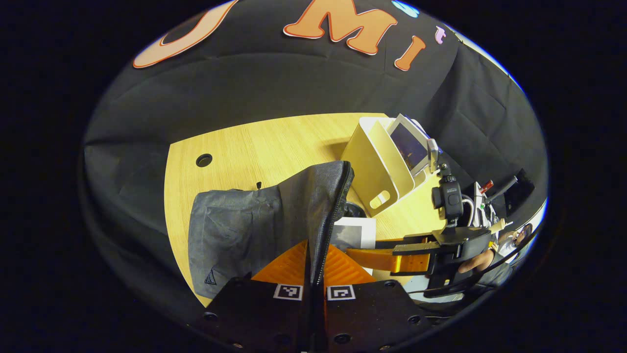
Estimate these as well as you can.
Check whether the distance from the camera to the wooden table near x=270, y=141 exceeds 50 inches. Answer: no
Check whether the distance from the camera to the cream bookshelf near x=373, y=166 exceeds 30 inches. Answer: no
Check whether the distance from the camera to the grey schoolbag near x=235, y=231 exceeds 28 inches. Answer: no
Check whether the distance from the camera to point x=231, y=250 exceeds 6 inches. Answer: yes
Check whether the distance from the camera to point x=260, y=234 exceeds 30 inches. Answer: no
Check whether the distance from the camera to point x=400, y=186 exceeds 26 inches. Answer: no
